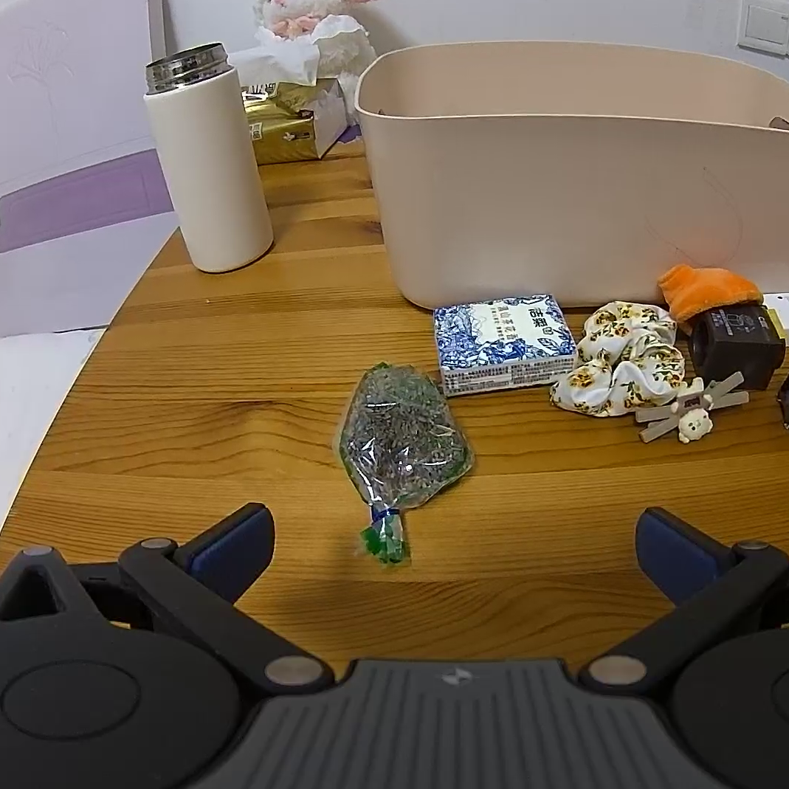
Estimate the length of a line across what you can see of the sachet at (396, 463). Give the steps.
True size ≈ 4.5 cm
Opposite edges: (341, 424), (438, 493)
Size in pixels = sqrt((438 - 341)^2 + (493 - 424)^2) = 119 px
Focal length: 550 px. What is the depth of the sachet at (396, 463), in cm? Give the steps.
Depth = focal length * true size / size in pixels = 550 * 4.5 / 119 = 20.8 cm
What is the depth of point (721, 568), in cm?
9.3
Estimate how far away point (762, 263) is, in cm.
26.0
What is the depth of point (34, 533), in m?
0.197
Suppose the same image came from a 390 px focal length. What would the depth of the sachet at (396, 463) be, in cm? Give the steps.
Depth = focal length * true size / size in pixels = 390 * 4.5 / 119 = 14.7 cm
